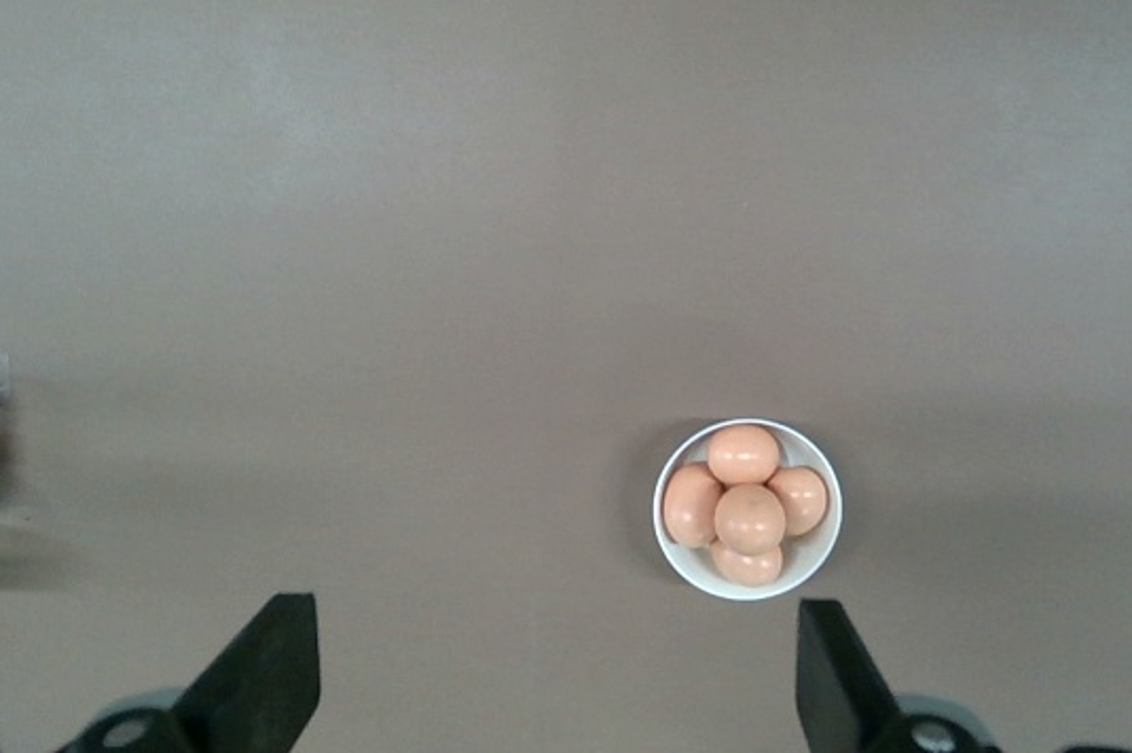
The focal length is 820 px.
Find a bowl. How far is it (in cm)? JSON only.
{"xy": [805, 553], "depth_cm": 51.9}
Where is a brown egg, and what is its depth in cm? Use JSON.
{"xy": [690, 489], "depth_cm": 51.4}
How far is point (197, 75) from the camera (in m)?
0.534
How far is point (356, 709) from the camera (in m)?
0.585
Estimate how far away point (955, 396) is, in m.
0.548
